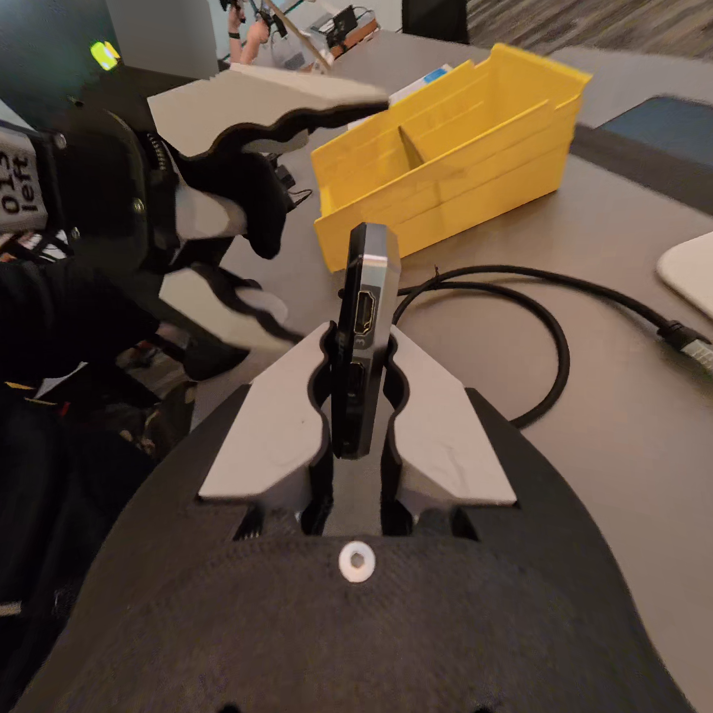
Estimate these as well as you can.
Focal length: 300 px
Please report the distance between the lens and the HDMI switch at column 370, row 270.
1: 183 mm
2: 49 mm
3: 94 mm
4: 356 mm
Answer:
3
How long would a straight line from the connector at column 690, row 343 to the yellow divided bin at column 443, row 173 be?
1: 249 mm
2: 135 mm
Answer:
1
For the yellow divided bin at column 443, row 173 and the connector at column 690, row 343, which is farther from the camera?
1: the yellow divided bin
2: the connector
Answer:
1
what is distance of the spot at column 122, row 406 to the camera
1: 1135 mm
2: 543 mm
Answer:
2
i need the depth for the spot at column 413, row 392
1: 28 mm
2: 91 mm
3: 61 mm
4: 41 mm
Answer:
2
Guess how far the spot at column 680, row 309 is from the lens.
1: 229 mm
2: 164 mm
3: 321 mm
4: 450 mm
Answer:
1
